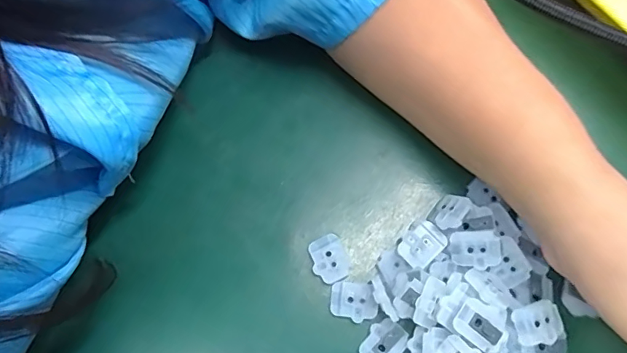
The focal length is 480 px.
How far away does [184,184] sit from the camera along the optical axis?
24.1 cm

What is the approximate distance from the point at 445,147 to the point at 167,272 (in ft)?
0.47

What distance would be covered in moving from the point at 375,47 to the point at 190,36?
88 millimetres

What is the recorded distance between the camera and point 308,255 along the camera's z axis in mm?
228

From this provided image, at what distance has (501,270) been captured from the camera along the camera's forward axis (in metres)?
0.22

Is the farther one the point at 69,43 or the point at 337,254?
the point at 337,254

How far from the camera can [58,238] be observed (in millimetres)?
193

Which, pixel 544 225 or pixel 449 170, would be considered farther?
pixel 449 170

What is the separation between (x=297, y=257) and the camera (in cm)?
22.8

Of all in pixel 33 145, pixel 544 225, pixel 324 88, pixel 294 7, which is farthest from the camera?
pixel 324 88

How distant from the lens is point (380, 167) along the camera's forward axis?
0.784 ft

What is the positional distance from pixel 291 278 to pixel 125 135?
98 millimetres

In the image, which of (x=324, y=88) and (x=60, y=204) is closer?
(x=60, y=204)

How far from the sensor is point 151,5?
0.667 ft

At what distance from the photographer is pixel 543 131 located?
19.1 centimetres

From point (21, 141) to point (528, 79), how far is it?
19.3cm

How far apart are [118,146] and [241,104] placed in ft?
0.26

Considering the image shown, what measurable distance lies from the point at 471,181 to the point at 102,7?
17.8cm

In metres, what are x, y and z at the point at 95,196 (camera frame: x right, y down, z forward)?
(-0.094, 0.009, 0.210)

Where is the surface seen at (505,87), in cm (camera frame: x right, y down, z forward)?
(7.8, -3.6, 19.7)

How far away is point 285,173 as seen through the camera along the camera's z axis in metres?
0.24

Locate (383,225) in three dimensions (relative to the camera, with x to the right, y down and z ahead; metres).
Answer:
(0.033, 0.023, 0.231)

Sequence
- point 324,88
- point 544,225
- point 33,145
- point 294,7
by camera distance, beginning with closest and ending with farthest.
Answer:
1. point 33,145
2. point 544,225
3. point 294,7
4. point 324,88
